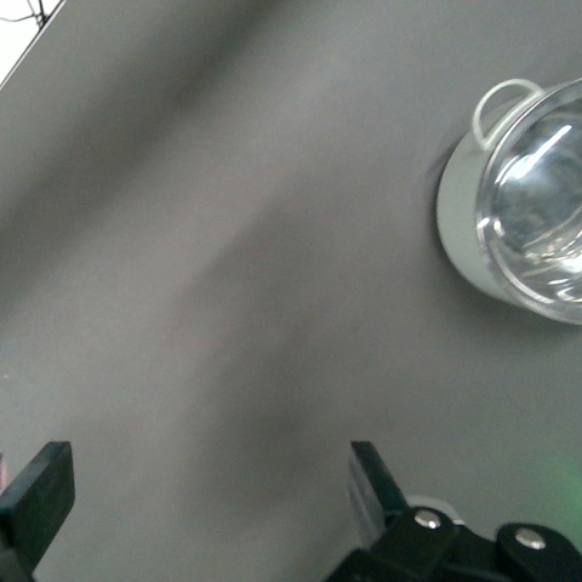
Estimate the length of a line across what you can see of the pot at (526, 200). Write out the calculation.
Physical size ≈ 22.0 cm
Edge pixels: (526, 80), (526, 307)
Size in pixels = 307 - 80 = 227 px
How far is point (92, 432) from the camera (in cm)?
68.9
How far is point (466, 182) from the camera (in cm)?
48.9
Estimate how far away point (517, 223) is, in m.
0.560
